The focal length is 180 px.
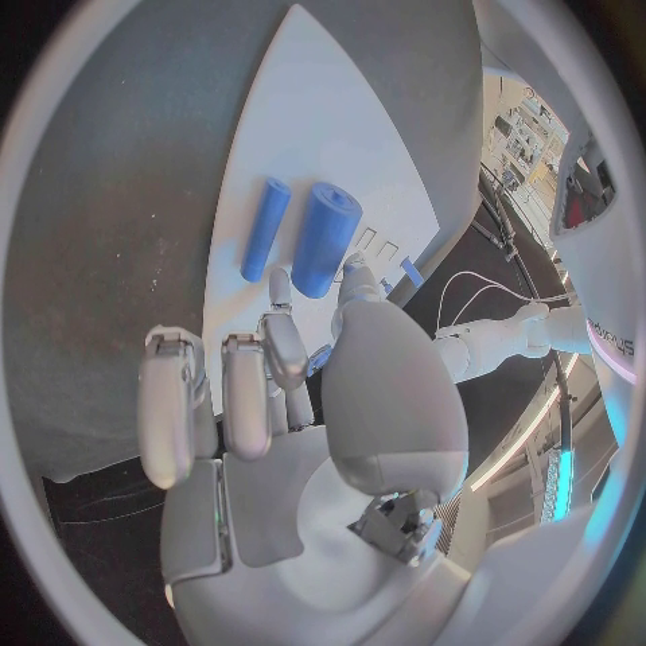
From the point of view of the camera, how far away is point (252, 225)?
0.098 meters

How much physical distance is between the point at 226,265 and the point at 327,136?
0.288 ft

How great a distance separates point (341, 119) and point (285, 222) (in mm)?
62

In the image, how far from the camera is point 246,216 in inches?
3.60

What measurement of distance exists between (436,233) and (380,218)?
0.258 m

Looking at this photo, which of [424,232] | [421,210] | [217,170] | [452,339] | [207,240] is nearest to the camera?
[217,170]

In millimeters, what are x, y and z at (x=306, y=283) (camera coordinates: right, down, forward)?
(-8, -22, 128)

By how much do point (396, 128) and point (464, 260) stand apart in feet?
2.403

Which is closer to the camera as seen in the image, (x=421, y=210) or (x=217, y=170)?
(x=217, y=170)

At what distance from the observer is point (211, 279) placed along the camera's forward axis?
0.348 feet

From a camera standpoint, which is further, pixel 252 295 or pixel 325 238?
pixel 252 295

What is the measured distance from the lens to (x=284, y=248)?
12.6cm

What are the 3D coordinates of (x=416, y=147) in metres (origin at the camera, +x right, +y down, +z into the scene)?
(0.090, -0.127, 0.121)

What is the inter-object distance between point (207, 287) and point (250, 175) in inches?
2.56

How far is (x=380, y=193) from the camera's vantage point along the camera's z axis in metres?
0.141

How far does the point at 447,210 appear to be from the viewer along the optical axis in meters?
0.274

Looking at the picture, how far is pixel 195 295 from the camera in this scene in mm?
111

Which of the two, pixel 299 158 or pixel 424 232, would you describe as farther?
pixel 424 232

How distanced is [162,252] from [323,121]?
10.4 centimetres

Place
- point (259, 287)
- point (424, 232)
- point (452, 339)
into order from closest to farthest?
point (259, 287), point (424, 232), point (452, 339)

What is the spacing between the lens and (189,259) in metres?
0.091

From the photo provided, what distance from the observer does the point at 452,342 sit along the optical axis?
354 millimetres

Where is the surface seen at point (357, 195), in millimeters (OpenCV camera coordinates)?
(32, -80, 129)
